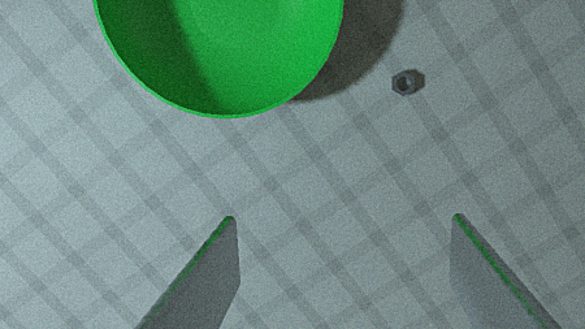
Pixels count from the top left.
Input: You're trying to reach the bowl located at x=219, y=7. Move left or right?
Output: left
Input: Please say if the nut located at x=410, y=83 is on the left or right of the tool.
Output: right
Input: Needed: the hand-frame displacement taking the fingertips to pixel x=26, y=20. Use cm. Roughly is fine.
Output: 28 left, then 10 up, then 25 forward
Input: How far must you still advance to be level with the bowl located at x=219, y=7? Use cm. Roughly is fine. Leave out the unit.
Output: 25
Input: In the wrist cam, what up/down offset separates the end effector's pointing axis from the nut located at x=410, y=83? Use cm. Roughly is fine.
Output: 4 up
